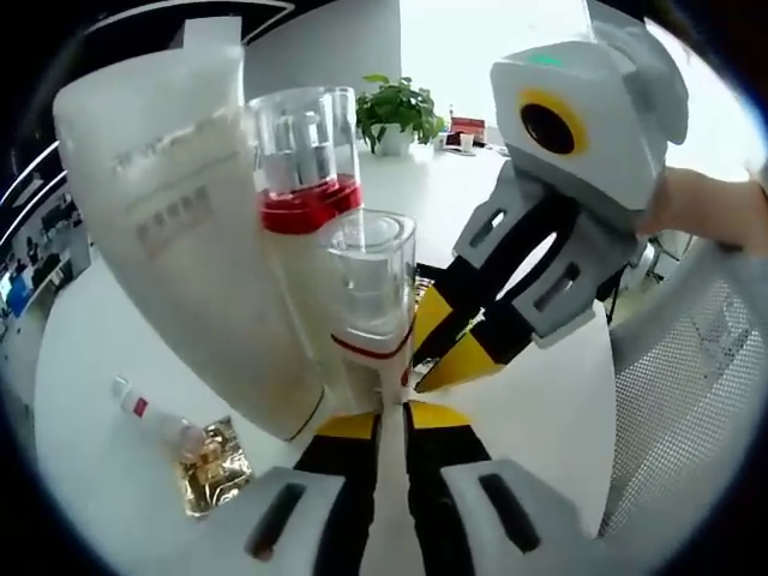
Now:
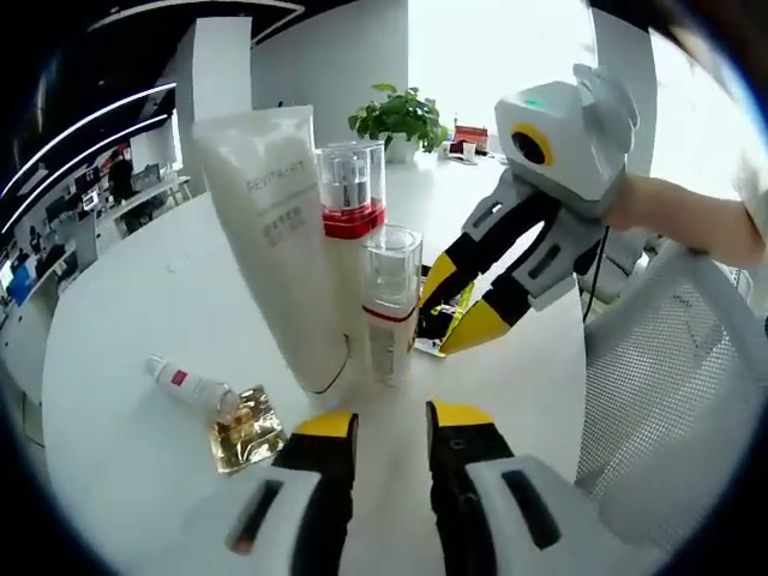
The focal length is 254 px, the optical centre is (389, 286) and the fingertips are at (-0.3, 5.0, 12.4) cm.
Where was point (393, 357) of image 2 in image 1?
[382, 400]
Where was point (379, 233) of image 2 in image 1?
[353, 224]
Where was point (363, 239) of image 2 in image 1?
[323, 233]
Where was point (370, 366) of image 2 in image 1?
[353, 405]
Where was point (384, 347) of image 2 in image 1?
[368, 388]
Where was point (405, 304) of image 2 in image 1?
[391, 332]
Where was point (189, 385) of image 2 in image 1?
[150, 417]
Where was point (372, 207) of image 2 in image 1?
[339, 184]
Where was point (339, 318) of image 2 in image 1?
[300, 350]
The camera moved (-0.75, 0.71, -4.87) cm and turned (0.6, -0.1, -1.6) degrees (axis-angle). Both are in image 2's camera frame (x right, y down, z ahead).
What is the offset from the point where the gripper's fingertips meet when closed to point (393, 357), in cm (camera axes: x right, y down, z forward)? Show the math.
Same point in image 1: (382, 400)
Lens distortion: too large to triangulate
Estimated depth ≈ 15.4 cm
Right of the camera = (x - centre x) · depth / focal length = (393 - 389) · 15.4 / 254 = 0.2 cm
Down from the camera = (y - centre y) · depth / focal length = (357 - 286) · 15.4 / 254 = 4.3 cm
From the fingertips = (right, down, depth) - fingertips = (0.2, 4.3, 15.4) - (-0.3, 5.0, 12.4) = (0.5, -0.7, 3.0) cm
Would closing now pinch that exact spot? no
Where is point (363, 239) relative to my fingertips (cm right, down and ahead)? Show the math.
Same point in image 1: (323, 233)
Lens distortion: small
With the camera's turn undone = (323, 233) rotated by (-0.6, 0.1, 1.6) degrees = (325, 234)
Disparity in x = 325 - 363 = -38 px
Pixels from centre = 325 - 389 = -64 px
Depth = (focal length · move right - pixels from centre · move ahead) / disparity = (254 · (-0.75) - (-64) · (-4.87)) / (-38) = (-190.5 - 311.68) / (-38) = -502.18 / (-38) = 13.2 cm
Right of the camera = (x - centre x) · depth / focal length = (363 - 389) · 13.2 / 254 = -1.4 cm
Down from the camera = (y - centre y) · depth / focal length = (239 - 286) · 13.2 / 254 = -2.4 cm
From the fingertips = (right, down, depth) - fingertips = (-1.4, -2.4, 13.2) - (-0.3, 5.0, 12.4) = (-1.1, -7.4, 0.8) cm
Would closing now pinch that exact spot? no
